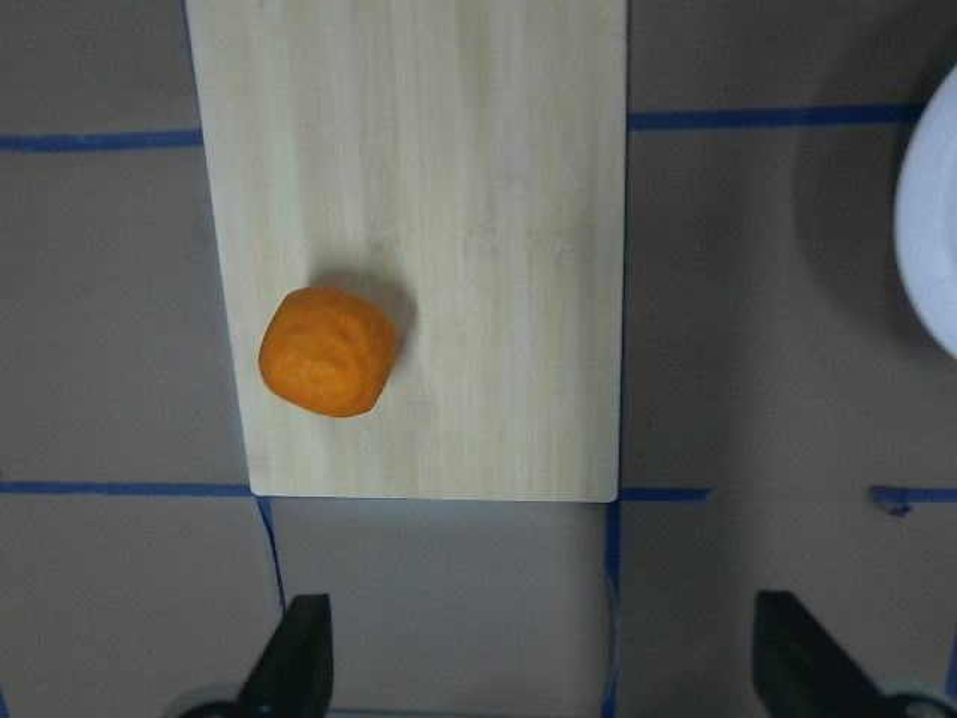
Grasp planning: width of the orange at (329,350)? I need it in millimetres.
69
